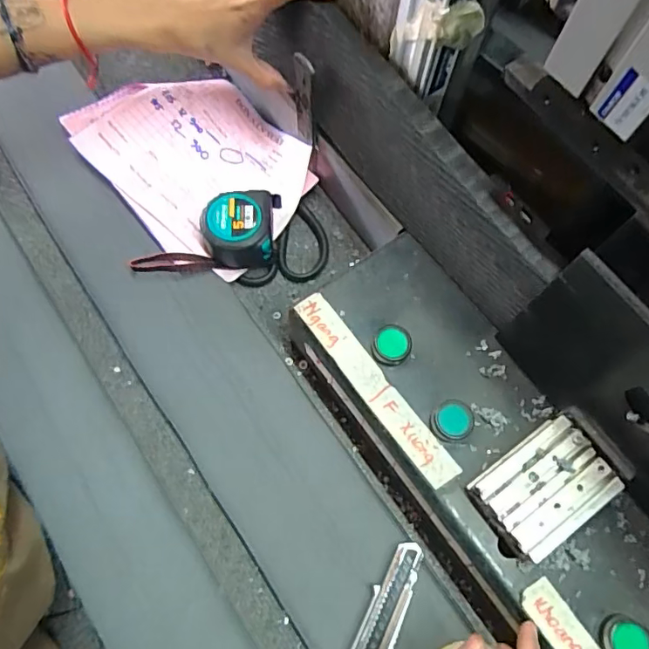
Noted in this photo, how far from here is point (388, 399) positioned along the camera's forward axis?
0.364 m

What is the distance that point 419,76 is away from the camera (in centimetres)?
36.6

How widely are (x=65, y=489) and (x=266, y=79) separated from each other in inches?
15.06

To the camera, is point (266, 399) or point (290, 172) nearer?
point (266, 399)

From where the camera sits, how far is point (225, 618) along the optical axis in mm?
362

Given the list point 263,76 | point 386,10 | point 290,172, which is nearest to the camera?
point 386,10

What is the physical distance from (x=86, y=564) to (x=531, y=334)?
37.6 centimetres

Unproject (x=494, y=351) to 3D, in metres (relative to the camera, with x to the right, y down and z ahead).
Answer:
(0.127, 0.021, 0.378)

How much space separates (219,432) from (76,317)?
182 millimetres

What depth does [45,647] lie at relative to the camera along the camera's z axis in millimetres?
329

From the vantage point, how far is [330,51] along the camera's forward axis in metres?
0.389

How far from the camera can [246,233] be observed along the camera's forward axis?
442 millimetres

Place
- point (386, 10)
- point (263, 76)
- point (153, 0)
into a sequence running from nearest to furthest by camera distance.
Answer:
point (386, 10) → point (153, 0) → point (263, 76)

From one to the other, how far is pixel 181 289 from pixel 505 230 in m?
0.278

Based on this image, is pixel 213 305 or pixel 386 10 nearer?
pixel 386 10

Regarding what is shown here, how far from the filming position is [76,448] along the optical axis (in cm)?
40.6

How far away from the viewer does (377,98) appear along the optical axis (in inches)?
14.51

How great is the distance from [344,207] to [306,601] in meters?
0.344

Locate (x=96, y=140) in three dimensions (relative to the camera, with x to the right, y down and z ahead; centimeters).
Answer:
(-21.8, -17.6, 48.8)

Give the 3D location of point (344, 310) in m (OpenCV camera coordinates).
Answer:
(0.016, -0.011, 0.390)

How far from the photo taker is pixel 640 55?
20.6 centimetres

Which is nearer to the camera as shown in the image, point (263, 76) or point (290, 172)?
point (263, 76)

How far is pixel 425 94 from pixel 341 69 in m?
0.068
